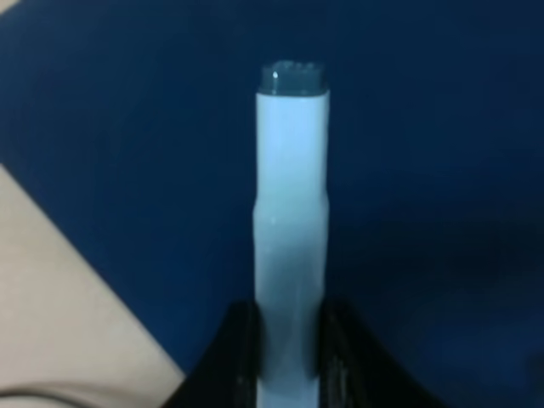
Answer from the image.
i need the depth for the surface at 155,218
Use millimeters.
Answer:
149 millimeters.
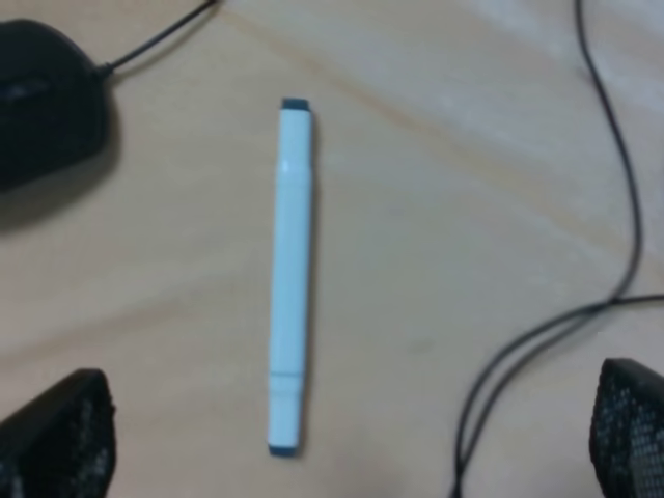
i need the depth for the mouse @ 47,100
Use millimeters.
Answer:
252 millimeters.
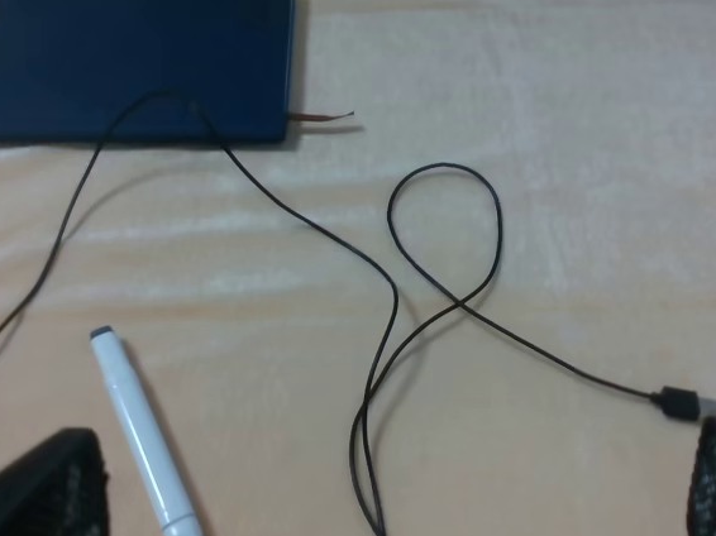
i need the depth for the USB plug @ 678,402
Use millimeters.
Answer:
391 millimeters.
